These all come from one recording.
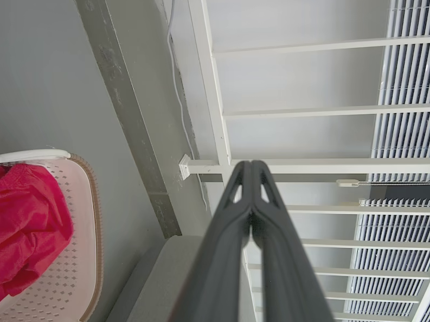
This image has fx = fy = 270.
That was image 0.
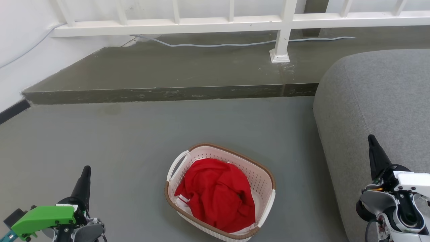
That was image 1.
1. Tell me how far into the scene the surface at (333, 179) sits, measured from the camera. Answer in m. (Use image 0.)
1.006 meters
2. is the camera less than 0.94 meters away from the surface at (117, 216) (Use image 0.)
Yes
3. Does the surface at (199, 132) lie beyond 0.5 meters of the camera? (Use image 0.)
Yes
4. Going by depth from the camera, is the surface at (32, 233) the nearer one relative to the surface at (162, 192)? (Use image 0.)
Yes
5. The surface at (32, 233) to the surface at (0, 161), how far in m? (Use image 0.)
0.140 meters
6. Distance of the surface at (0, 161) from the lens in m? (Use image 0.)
0.319 meters
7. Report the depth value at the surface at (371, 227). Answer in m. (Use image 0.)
0.957 meters
